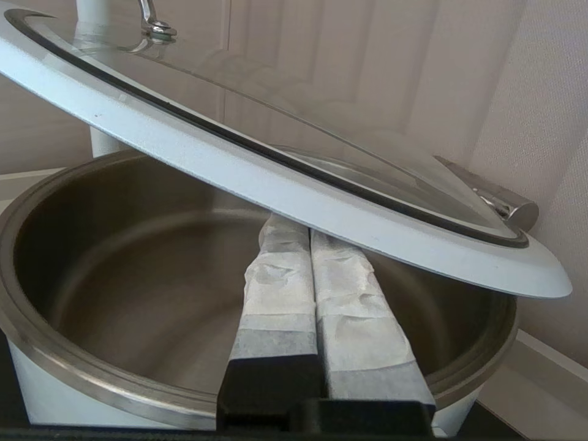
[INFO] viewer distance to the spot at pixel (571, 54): 11.8 inches
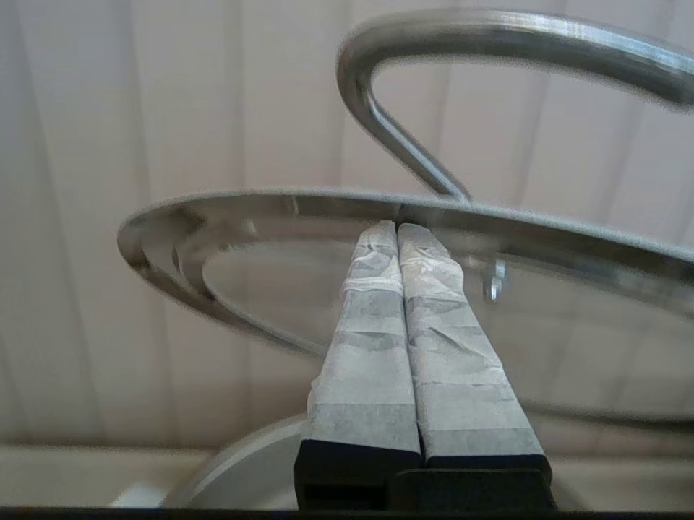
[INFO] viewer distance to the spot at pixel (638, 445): 19.6 inches
